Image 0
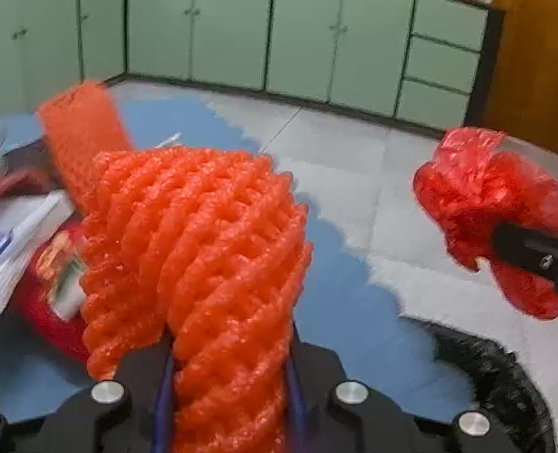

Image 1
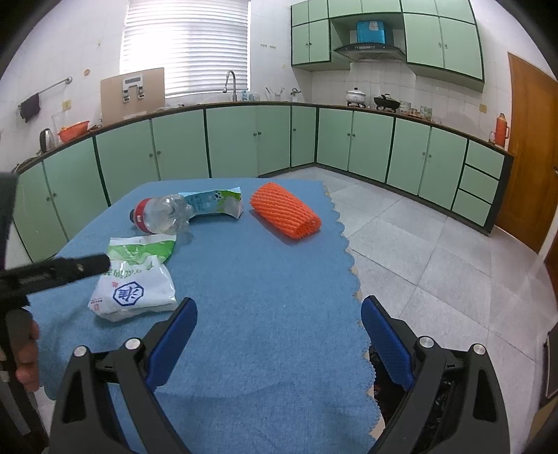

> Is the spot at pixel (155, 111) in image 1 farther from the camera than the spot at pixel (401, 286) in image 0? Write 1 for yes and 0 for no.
1
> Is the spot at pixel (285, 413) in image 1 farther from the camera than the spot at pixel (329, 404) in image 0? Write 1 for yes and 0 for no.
1
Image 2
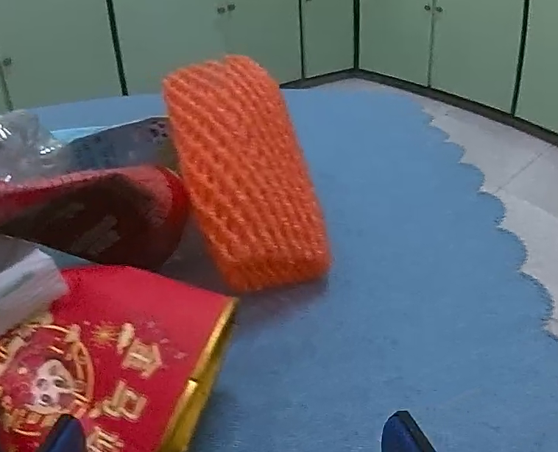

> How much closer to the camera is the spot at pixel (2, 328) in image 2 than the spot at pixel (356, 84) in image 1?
194.7 cm
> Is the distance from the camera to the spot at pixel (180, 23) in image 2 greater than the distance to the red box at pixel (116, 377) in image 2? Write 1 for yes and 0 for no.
1
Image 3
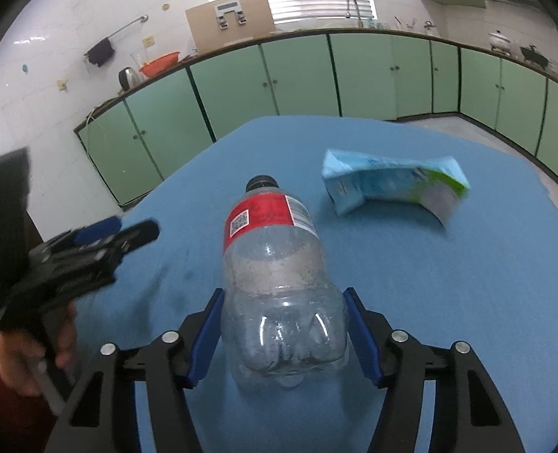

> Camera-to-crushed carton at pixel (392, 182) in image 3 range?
16.6 cm
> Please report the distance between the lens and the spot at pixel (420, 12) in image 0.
174.9 cm
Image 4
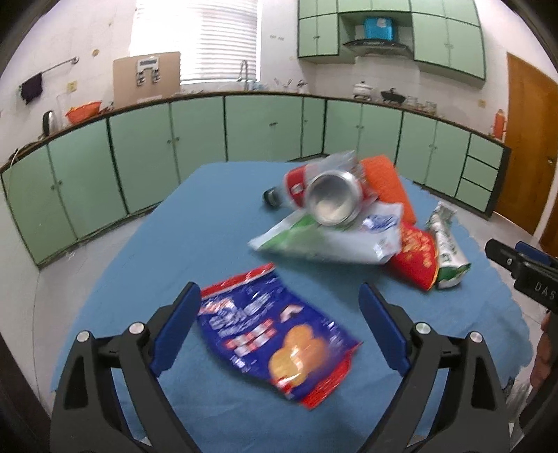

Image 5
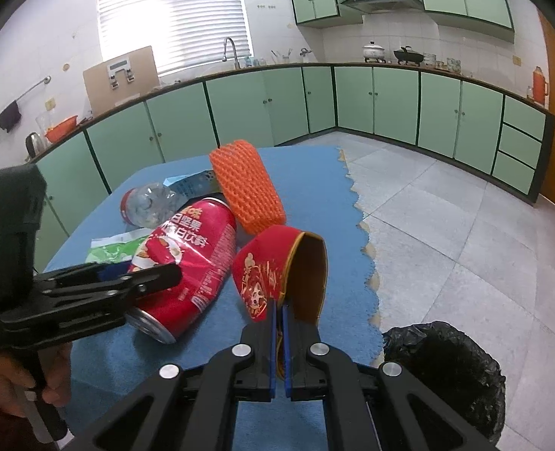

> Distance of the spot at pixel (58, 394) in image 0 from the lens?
16.7 cm
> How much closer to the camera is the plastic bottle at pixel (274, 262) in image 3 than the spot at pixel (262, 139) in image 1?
174.5 cm
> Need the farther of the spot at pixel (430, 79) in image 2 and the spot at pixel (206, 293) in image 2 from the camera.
the spot at pixel (430, 79) in image 2
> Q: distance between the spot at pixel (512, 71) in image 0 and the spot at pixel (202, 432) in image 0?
280.7 cm
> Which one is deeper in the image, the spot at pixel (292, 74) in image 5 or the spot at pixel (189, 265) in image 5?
the spot at pixel (292, 74) in image 5
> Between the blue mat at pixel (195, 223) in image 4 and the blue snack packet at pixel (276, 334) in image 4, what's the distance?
22.1 cm
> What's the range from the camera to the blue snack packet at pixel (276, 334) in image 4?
15.4 cm
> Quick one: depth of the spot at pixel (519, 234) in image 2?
115.0 cm
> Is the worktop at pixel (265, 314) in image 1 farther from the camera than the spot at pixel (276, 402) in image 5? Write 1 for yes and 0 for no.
1
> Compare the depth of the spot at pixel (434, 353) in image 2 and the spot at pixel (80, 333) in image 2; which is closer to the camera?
the spot at pixel (80, 333) in image 2
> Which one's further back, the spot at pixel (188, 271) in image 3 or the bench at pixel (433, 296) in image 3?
the spot at pixel (188, 271) in image 3
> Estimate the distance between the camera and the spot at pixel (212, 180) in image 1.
53.9 cm
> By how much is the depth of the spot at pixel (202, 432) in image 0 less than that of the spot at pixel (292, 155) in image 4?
207.7 cm
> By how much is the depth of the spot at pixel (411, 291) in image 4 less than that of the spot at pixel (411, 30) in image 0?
160.9 cm
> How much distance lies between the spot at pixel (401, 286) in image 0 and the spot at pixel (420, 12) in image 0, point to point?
144.0 cm
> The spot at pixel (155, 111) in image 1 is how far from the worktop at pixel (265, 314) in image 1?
179.3 cm
